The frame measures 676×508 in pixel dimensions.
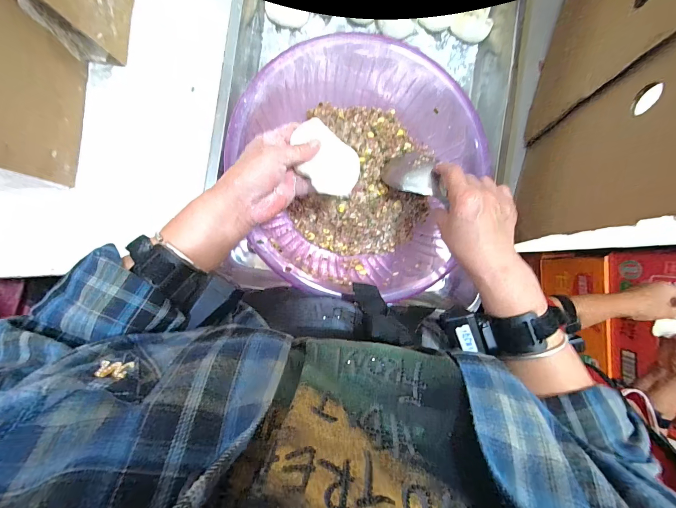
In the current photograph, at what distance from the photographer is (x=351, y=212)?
42.4cm

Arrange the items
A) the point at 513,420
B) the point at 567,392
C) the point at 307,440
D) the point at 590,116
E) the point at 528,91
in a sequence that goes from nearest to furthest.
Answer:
the point at 307,440
the point at 513,420
the point at 567,392
the point at 590,116
the point at 528,91

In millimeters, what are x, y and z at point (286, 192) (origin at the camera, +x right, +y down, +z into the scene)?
(-56, -68, 339)

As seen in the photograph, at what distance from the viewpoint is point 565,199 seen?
1.218ft

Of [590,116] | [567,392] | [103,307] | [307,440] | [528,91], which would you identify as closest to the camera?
[307,440]

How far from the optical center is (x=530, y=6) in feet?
1.743

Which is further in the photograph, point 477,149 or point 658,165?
point 477,149

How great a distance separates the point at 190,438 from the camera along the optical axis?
13.0 centimetres

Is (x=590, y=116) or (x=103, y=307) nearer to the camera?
(x=103, y=307)

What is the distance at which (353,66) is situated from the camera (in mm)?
507

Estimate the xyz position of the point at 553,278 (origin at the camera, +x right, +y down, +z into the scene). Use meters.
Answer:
(0.705, 0.081, 1.007)

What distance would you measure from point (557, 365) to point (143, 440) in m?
0.320

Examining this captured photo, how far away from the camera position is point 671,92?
10.81 inches

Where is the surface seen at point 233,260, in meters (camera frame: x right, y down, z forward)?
(-0.144, 0.009, 0.425)

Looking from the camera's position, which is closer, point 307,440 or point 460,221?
point 307,440

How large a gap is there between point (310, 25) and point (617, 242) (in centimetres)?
82.0

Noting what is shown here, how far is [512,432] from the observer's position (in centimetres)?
14.9

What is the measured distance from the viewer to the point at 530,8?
0.532 metres

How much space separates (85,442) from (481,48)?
2.131 ft

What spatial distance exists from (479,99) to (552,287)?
792mm

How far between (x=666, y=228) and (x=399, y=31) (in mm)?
675

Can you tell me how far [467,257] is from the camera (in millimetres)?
318
